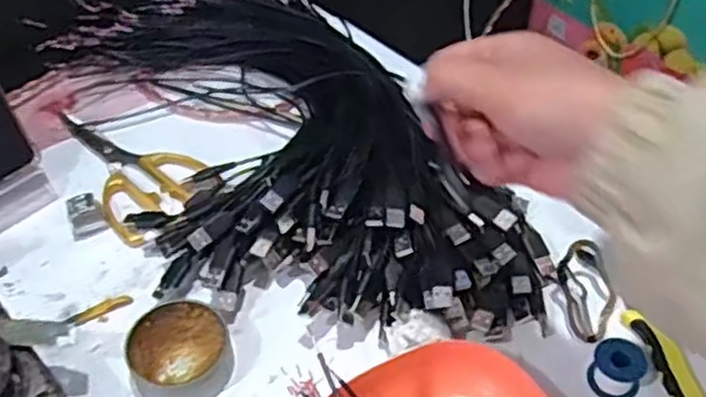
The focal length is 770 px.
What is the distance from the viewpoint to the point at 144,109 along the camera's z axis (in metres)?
0.669

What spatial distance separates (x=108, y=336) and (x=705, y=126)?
1.247 feet

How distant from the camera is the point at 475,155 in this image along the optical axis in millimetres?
392

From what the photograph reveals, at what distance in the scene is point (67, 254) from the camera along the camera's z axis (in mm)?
557

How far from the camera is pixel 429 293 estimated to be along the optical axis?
0.483 meters

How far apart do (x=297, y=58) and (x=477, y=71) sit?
0.326 metres

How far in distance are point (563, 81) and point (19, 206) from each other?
0.430 metres

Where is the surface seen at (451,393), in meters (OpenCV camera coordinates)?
(0.058, 0.115, 0.459)

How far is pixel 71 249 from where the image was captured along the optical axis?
22.11 inches

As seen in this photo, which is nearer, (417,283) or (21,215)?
(417,283)

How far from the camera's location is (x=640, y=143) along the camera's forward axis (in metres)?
0.325

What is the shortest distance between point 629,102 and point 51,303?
1.288 ft

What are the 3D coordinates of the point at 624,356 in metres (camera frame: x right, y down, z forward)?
(0.161, 0.094, 0.463)

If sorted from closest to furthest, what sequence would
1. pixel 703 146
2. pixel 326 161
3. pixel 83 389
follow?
pixel 703 146 → pixel 83 389 → pixel 326 161

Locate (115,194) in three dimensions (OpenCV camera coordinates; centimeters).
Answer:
(-18.5, -0.3, 59.5)

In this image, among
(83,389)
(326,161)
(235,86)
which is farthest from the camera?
(235,86)

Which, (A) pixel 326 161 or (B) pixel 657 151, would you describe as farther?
(A) pixel 326 161

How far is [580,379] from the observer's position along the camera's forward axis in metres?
0.477

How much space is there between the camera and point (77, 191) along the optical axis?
2.004 ft

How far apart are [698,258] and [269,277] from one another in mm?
299

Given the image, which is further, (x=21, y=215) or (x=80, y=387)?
(x=21, y=215)

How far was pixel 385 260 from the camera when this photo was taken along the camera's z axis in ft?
1.662

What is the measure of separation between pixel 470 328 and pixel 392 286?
0.184ft
